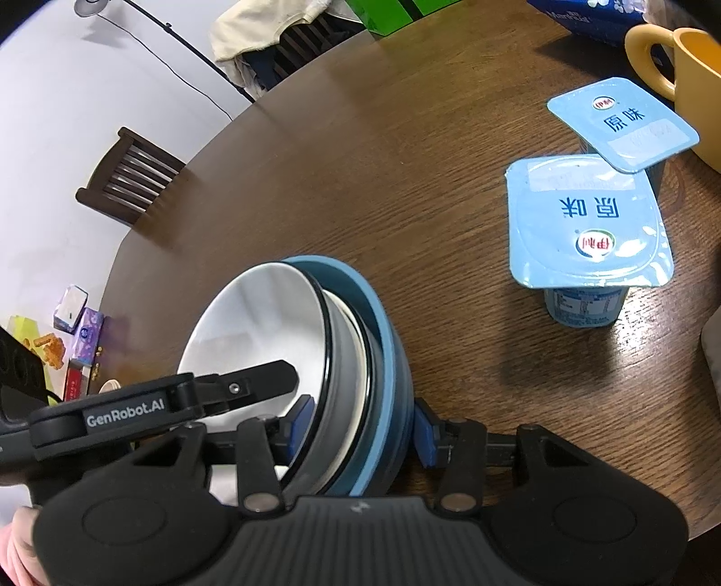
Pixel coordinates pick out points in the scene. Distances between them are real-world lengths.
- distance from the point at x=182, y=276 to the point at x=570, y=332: 0.412 meters.
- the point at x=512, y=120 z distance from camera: 0.190 meters.
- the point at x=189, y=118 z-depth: 1.263 meters.
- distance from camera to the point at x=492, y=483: 0.117 meters.
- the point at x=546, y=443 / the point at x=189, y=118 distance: 1.826 meters.
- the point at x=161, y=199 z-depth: 0.654 meters.
